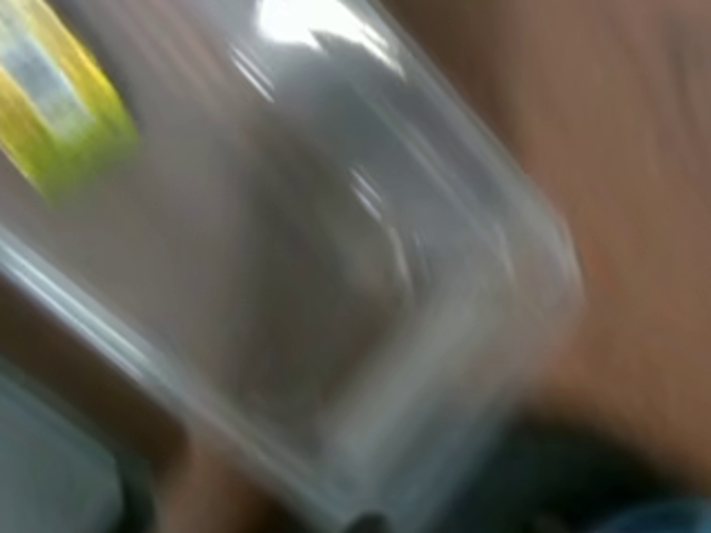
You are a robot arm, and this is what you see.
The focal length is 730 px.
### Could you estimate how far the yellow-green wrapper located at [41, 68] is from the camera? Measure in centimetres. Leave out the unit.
25.9

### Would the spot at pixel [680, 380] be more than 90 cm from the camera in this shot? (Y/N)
N

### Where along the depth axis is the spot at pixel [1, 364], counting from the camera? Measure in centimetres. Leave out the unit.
28.7

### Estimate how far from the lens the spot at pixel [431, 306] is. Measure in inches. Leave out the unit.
13.0

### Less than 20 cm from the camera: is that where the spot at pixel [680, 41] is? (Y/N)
N

